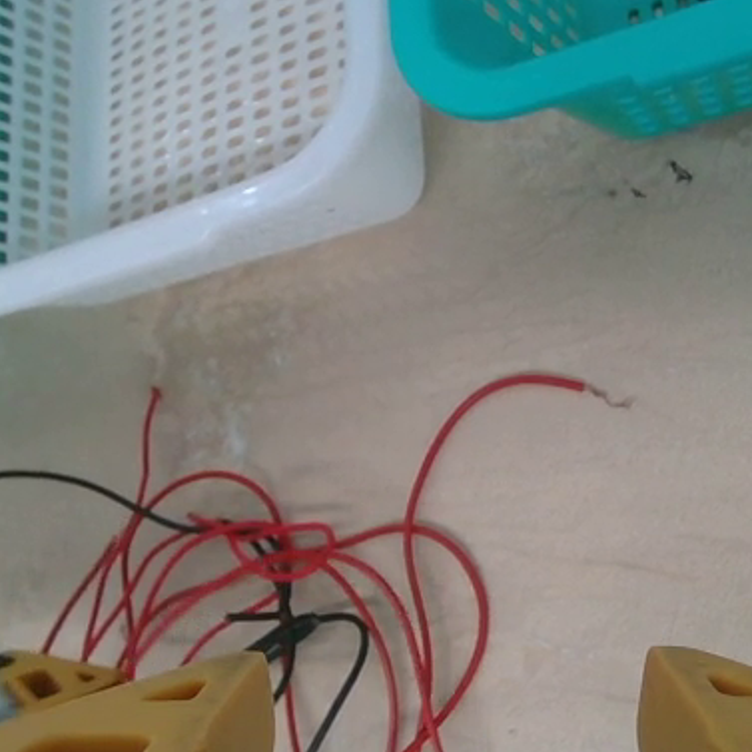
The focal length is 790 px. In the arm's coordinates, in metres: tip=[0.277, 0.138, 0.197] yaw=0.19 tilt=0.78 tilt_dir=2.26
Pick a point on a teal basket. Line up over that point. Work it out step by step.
Teal basket: pixel (581, 22)
Where the gripper would land: (700, 605)
Error right in the image ≈ -0.026 m
Error up in the image ≈ 0.212 m
Image right, in the arm's axes = (cos(yaw), sin(yaw)) = (cos(0.19), sin(0.19)) = (0.982, 0.189)
Image up, in the arm's axes = (-sin(yaw), cos(yaw)) = (-0.189, 0.982)
Move = error right × image right + error up × image up = -0.026 × (0.982, 0.189) + 0.212 × (-0.189, 0.982) = (-0.066, 0.203) m
Target = tip + move = (0.277, 0.138) + (-0.066, 0.203) = (0.211, 0.341) m
Distance to move = √((-0.066)² + 0.203²) = 0.213 m
Already lined up (within 0.02 m)? 0.213 ≥ 0.02, so no
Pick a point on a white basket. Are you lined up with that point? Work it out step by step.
White basket: pixel (88, 116)
Where the gripper would land: (700, 605)
Error right in the image ≈ -0.291 m
Error up in the image ≈ 0.243 m
Image right, in the arm's axes = (cos(yaw), sin(yaw)) = (cos(0.19), sin(0.19)) = (0.982, 0.189)
Image up, in the arm's axes = (-sin(yaw), cos(yaw)) = (-0.189, 0.982)
Move = error right × image right + error up × image up = -0.291 × (0.982, 0.189) + 0.243 × (-0.189, 0.982) = (-0.332, 0.184) m
Target = tip + move = (0.277, 0.138) + (-0.332, 0.184) = (-0.055, 0.322) m
Distance to move = √((-0.332)² + 0.184²) = 0.380 m
Lined up (within 0.02 m)? 0.380 ≥ 0.02, so no
